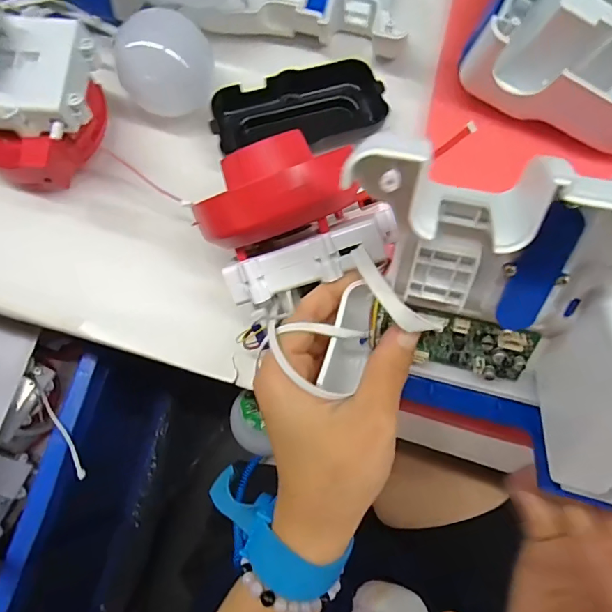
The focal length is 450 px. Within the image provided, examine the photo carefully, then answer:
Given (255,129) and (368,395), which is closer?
(368,395)

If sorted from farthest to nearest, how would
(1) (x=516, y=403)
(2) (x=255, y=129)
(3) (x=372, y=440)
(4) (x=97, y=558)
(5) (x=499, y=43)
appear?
(4) (x=97, y=558)
(2) (x=255, y=129)
(5) (x=499, y=43)
(1) (x=516, y=403)
(3) (x=372, y=440)

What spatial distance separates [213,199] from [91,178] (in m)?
0.136

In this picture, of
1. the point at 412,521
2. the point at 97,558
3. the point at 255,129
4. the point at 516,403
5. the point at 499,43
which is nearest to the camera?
the point at 516,403

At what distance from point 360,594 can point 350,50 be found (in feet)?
1.277

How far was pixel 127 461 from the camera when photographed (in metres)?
0.653

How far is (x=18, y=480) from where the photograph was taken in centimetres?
44.7

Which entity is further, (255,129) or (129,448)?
(129,448)

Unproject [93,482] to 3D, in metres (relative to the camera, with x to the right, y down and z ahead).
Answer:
(-0.294, 0.244, 0.614)

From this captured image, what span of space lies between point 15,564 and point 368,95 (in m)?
0.486

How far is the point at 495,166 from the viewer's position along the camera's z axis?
0.328 m

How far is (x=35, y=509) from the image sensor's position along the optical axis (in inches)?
15.91

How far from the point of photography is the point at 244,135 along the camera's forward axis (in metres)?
0.298

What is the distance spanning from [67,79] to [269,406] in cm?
20.4

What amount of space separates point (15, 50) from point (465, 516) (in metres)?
0.447

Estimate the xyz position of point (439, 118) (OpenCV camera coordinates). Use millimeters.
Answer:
(90, -127, 301)

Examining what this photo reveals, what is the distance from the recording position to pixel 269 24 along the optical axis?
12.08 inches

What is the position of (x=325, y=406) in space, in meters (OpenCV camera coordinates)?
(0.008, 0.043, 0.188)

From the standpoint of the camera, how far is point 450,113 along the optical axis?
11.87 inches

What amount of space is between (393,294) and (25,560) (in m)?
0.426

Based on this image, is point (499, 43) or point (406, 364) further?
point (499, 43)

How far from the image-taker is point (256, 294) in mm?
218

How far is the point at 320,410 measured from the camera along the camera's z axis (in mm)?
187
